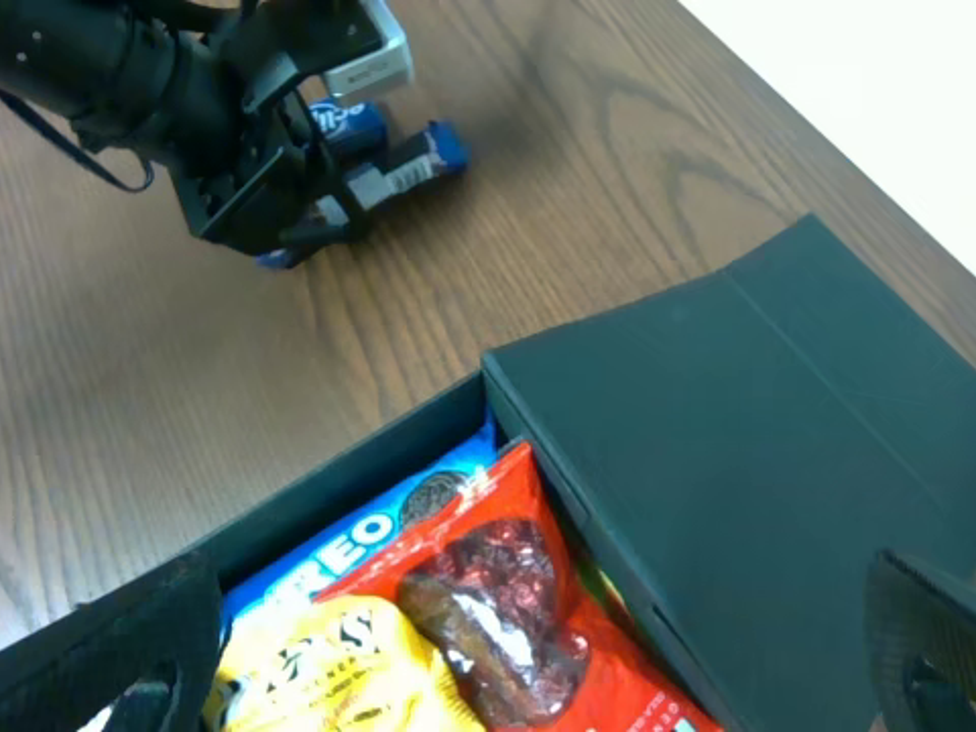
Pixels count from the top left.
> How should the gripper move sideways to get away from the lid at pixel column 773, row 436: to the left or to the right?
Left.
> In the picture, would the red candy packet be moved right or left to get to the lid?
Right.
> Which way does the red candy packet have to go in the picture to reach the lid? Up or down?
Up.
